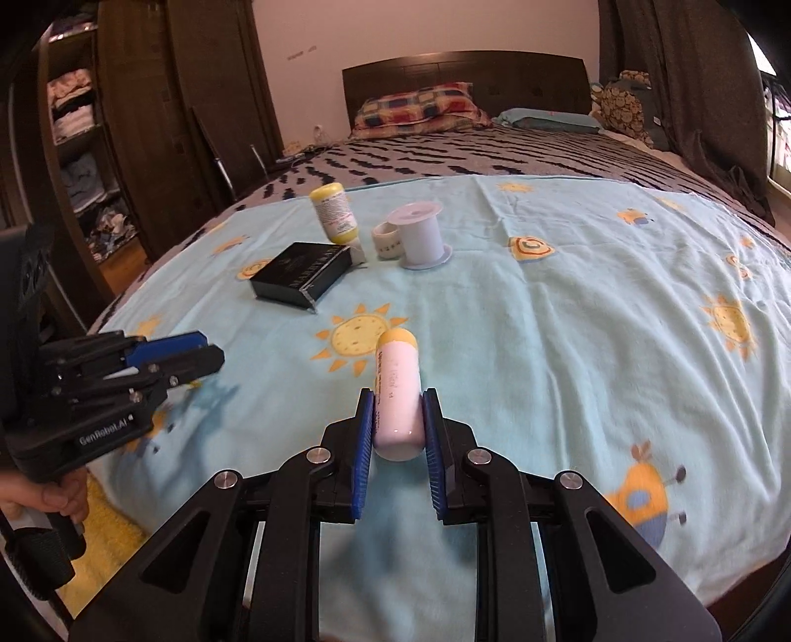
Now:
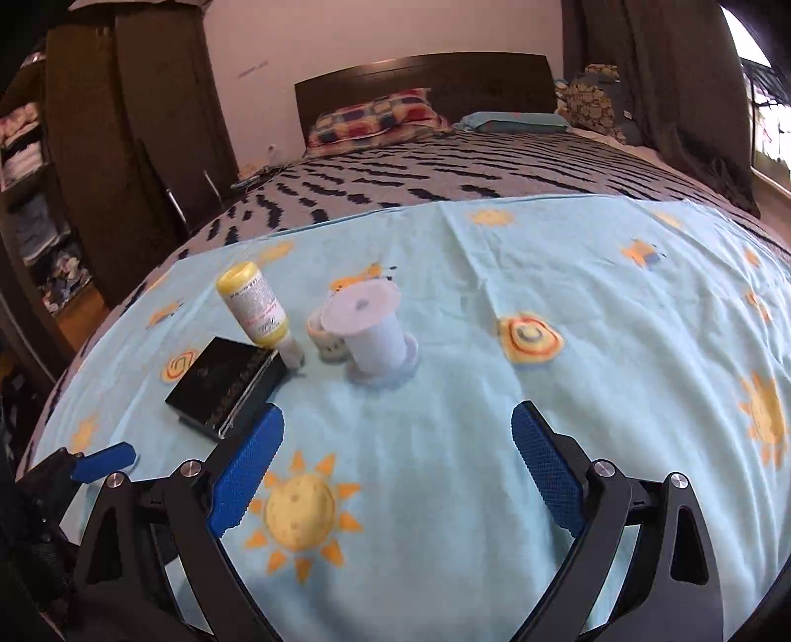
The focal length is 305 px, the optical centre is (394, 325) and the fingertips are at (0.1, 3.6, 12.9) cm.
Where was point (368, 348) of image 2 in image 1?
[418, 238]
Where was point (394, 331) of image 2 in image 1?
[436, 233]
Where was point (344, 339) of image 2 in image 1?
[401, 238]
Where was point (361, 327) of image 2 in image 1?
[415, 221]
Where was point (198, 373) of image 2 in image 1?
[280, 262]
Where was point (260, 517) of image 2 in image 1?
[327, 341]
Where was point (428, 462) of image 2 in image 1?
[456, 305]
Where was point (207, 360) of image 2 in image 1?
[288, 255]
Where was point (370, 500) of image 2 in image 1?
[414, 325]
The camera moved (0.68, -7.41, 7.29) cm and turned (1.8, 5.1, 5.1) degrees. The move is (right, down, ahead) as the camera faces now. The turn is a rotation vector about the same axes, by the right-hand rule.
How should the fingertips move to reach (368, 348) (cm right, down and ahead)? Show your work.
Match in image 1: (418, 238)
Lens distortion: small
With the camera's turn undone = (418, 238) rotated by (-1.8, -5.1, -5.1) degrees = (383, 248)
Shift in y = 248 - 348 = -100 px
Pixels from centre = 248 - 325 = -77 px
Depth = (focal length · move down - pixels from centre · move ahead) / shift = (305 · (-7.41) - (-77) · 7.29) / (-100) = (-2260.05 - (-561.33)) / (-100) = -1698.72 / (-100) = 17.0 cm
Right of the camera = (x - centre x) · depth / focal length = (368 - 394) · 17.0 / 305 = -1.4 cm
Down from the camera = (y - centre y) · depth / focal length = (348 - 325) · 17.0 / 305 = 1.3 cm
Offset = (right, down, depth) - fingertips = (-1.4, 1.3, 17.0) - (0.1, 3.6, 12.9) = (-1.5, -2.3, 4.1) cm
Would the fingertips close on that exact spot? no
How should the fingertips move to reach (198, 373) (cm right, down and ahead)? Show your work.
Match in image 1: (280, 262)
Lens distortion: too large to triangulate
Depth by eye ≈ 18.5 cm
Right of the camera ≈ -14.1 cm
Down from the camera ≈ 3.5 cm
Offset = (right, down, depth) - fingertips = (-14.1, 3.5, 18.5) - (0.1, 3.6, 12.9) = (-14.2, -0.1, 5.6) cm
Would the fingertips close on that exact spot? no
